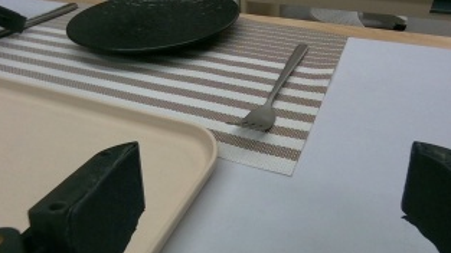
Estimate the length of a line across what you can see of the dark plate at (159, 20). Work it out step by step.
Actual span ≈ 19.9 cm
Edges: (66, 32), (238, 11)
Span in pixels = √((238 − 66)² + (32 − 11)²) = 173 px
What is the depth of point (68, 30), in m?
0.35
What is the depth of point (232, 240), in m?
0.17
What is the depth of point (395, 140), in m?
0.23
